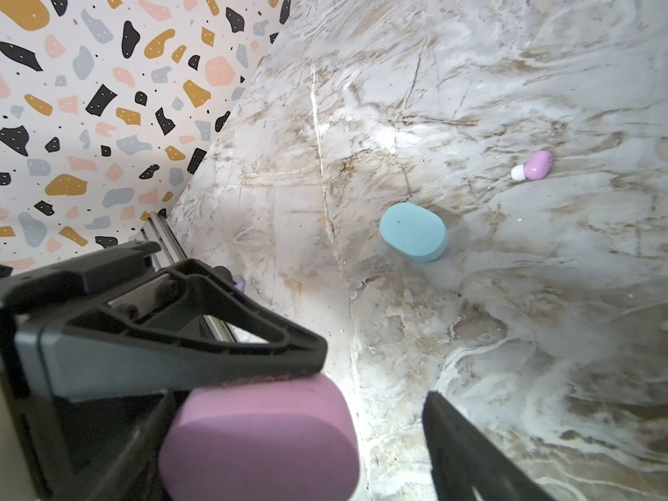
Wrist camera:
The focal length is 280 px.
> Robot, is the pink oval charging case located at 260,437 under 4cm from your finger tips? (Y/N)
Y.
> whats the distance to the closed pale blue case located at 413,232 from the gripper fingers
About 0.193m.
